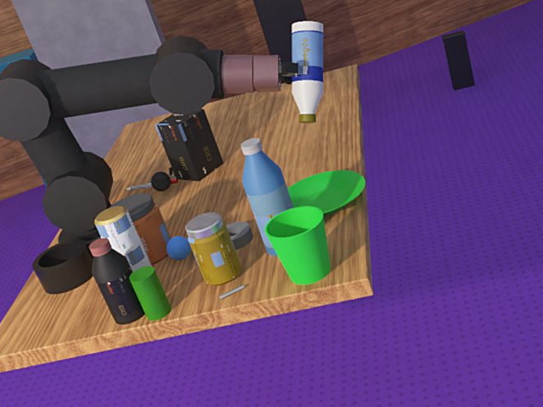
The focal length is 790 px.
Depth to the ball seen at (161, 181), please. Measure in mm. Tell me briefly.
Estimated at 1577 millimetres.

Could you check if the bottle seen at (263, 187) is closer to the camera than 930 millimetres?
no

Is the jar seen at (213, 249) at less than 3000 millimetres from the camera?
yes

